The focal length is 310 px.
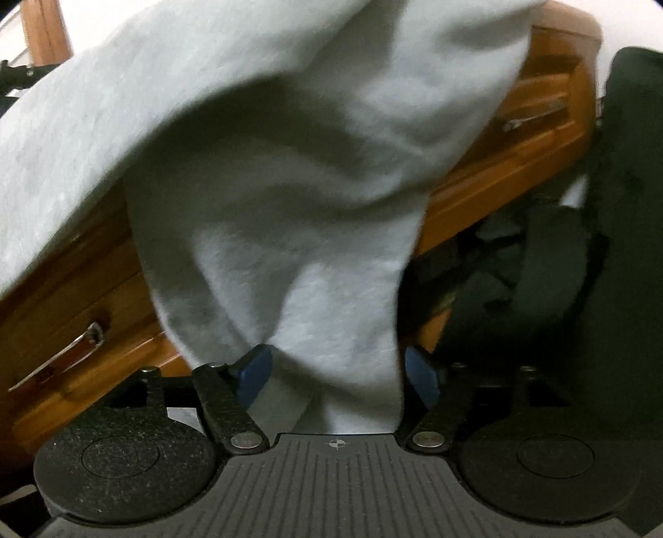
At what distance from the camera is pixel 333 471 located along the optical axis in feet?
0.16

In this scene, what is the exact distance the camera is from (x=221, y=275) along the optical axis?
118 mm

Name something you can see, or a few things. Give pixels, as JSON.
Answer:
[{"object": "black bag", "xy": [622, 248]}]

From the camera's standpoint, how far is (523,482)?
0.04 m

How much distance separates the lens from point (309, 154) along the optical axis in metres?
0.12

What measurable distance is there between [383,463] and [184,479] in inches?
1.52

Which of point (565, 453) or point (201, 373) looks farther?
point (201, 373)

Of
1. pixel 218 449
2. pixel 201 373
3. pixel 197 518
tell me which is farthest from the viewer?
pixel 201 373

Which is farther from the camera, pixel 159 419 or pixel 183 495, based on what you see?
pixel 159 419

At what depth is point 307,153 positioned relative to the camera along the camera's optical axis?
11.6cm

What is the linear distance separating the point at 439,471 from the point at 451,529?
1.5 centimetres

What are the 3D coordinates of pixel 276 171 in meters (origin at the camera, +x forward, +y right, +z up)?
(0.114, -0.026, 0.043)

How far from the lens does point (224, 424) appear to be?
62 millimetres

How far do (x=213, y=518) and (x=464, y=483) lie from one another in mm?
45

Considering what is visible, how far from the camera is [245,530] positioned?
1.31 inches

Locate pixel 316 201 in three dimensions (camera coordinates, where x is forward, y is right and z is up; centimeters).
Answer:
(12.7, -1.0, 3.3)

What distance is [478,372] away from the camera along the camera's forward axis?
0.09m

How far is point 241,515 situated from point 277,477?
11 millimetres
